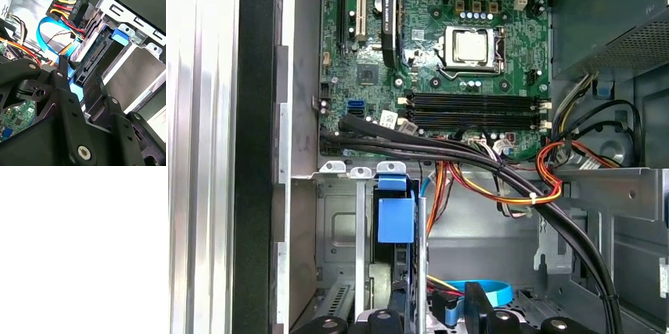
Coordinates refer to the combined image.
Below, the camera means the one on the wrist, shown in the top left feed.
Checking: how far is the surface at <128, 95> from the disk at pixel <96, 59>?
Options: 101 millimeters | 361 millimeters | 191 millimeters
101 millimeters
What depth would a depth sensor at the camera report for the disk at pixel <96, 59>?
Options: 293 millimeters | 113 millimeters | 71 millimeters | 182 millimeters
182 millimeters
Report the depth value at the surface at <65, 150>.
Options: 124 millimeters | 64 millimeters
64 millimeters
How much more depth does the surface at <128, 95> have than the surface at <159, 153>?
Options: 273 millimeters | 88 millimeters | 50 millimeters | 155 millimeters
155 millimeters
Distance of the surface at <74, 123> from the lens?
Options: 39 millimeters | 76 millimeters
76 millimeters
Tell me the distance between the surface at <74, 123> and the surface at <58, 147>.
13 millimeters
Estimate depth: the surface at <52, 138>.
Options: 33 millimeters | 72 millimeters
72 millimeters
